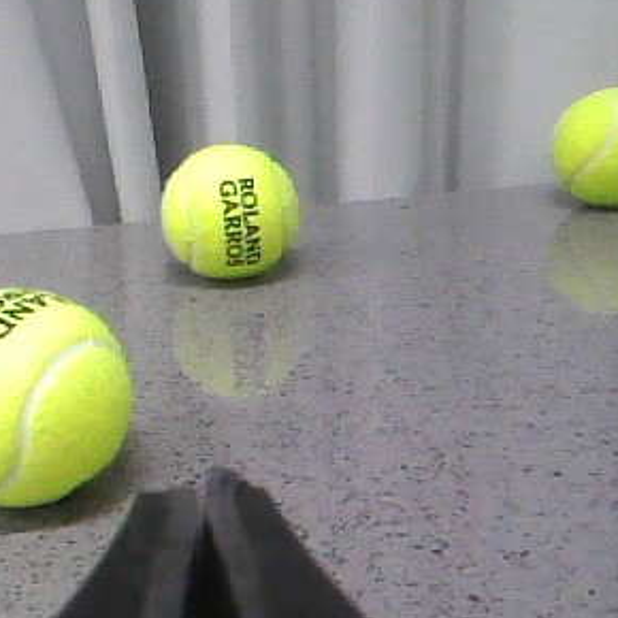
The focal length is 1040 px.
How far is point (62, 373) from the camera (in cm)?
30.7
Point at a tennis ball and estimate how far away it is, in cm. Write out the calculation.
Pixel: (18, 388)
Edge pixels: (20, 288), (20, 506)
Span in the image = 506 - 288 = 218 px
Actual span ~ 6.7 cm
Depth = focal length * actual span / span in the image = 1040 * 6.7 / 218 = 32.0 cm
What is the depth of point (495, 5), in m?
0.645
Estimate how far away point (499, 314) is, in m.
0.458
